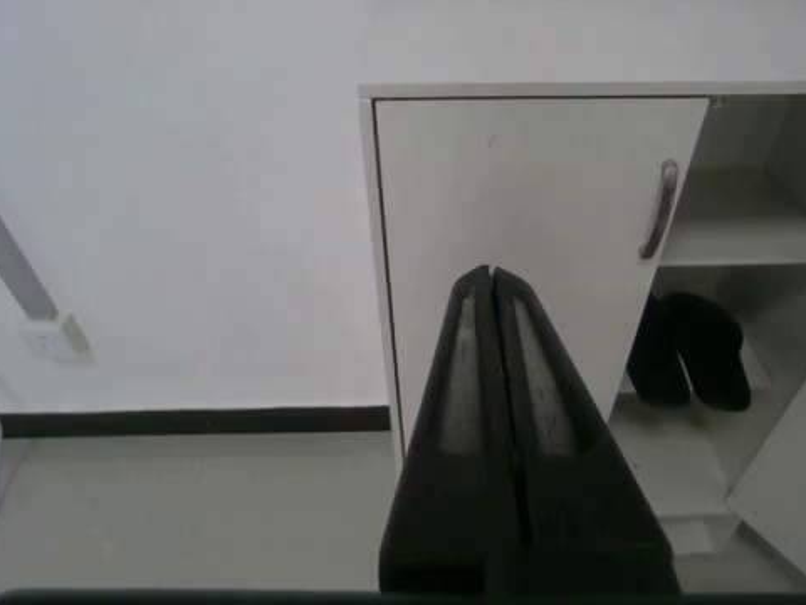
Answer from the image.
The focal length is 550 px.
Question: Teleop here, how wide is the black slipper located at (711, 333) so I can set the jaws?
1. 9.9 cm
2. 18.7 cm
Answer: 1.

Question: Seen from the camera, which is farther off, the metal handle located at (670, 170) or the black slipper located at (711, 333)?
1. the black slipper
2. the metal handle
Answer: 1.

